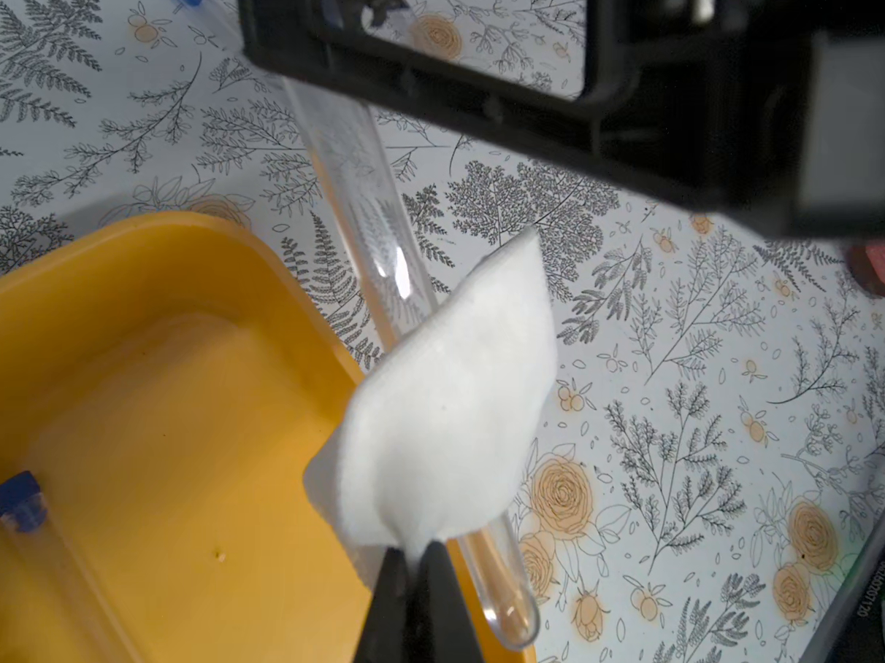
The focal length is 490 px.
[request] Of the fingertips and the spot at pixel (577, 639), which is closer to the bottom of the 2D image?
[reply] the spot at pixel (577, 639)
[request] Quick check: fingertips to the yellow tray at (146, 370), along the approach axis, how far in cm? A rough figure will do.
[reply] 13 centimeters
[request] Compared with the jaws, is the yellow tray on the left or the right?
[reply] left
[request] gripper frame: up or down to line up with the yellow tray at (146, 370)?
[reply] down
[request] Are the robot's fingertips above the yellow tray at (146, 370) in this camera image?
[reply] no
